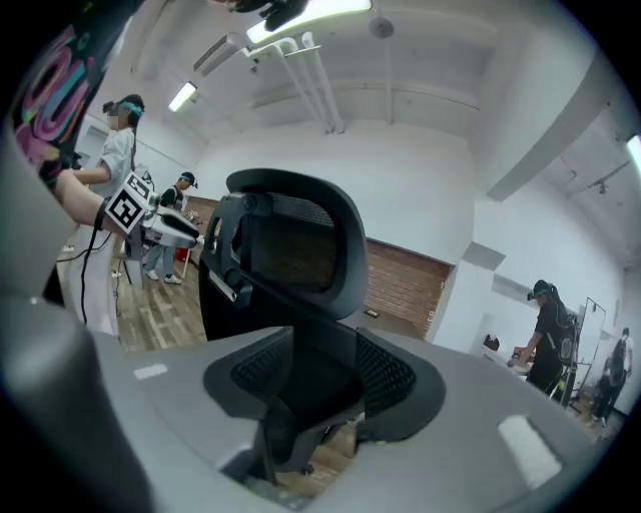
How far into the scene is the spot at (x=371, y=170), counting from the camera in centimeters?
160 centimeters
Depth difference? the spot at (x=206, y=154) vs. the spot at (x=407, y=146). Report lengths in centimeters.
157 centimeters
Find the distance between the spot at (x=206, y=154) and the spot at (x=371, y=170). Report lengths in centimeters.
435 centimeters
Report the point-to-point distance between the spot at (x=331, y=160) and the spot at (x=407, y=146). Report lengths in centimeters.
98 centimeters
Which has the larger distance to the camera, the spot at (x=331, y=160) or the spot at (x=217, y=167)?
The spot at (x=217, y=167)
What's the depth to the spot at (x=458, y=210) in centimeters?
124 centimeters
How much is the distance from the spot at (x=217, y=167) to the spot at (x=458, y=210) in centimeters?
429 centimeters
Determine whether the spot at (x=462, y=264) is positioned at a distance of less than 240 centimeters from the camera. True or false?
True
